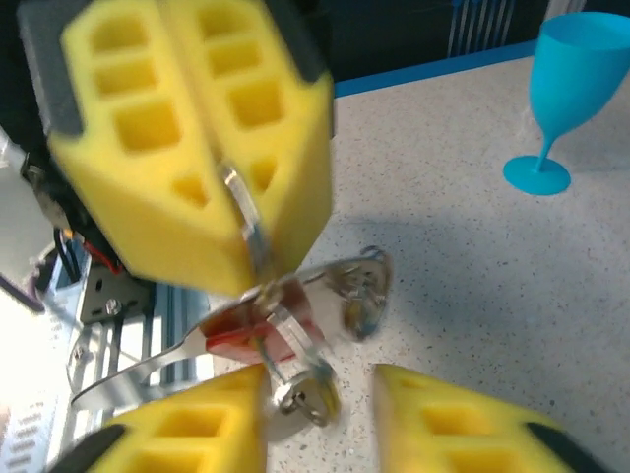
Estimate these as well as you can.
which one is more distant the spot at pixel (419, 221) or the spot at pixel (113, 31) spot at pixel (419, 221)
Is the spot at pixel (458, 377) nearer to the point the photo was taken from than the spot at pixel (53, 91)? No
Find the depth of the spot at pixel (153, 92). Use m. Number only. 0.068
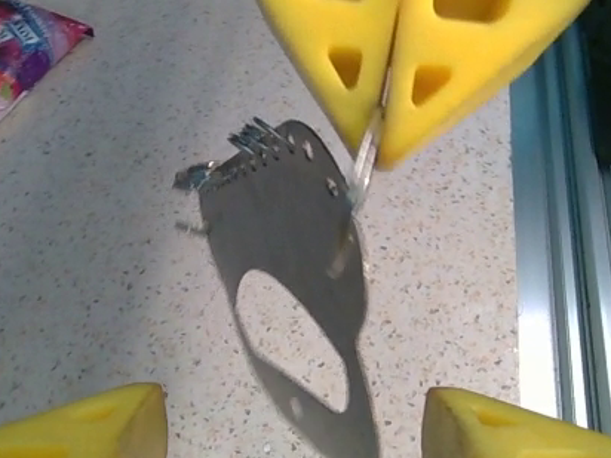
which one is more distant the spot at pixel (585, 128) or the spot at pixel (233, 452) spot at pixel (585, 128)
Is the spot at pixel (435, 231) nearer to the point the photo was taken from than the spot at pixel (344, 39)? No
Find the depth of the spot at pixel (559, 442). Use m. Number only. 0.074
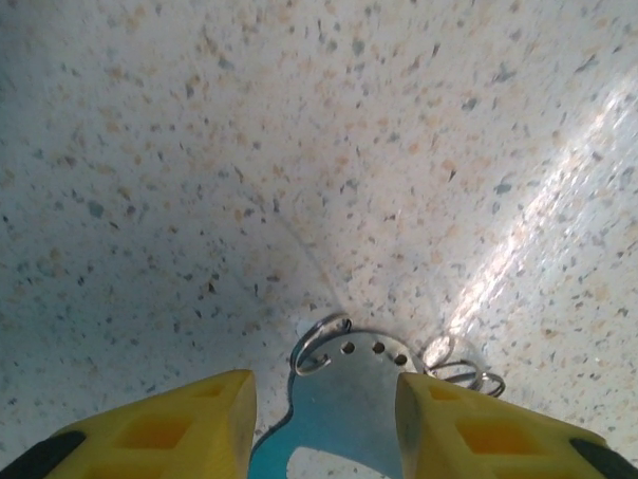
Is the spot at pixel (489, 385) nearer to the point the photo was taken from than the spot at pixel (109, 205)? No
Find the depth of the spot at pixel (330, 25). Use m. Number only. 0.109
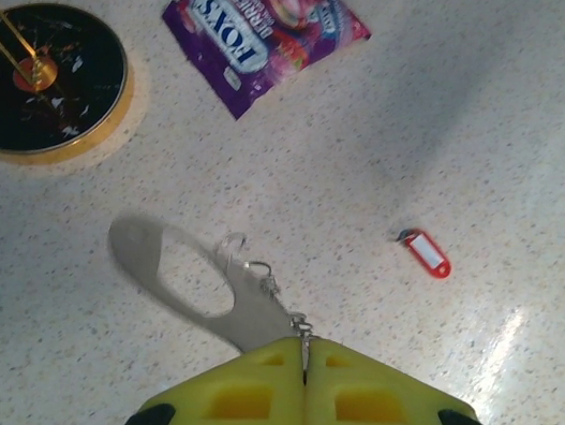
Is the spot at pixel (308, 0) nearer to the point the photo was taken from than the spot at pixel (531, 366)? No
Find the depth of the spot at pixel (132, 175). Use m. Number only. 0.366
